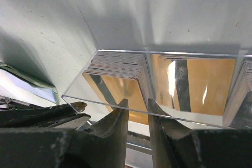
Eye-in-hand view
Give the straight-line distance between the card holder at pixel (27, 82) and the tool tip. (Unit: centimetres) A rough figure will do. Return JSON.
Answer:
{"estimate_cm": 17}
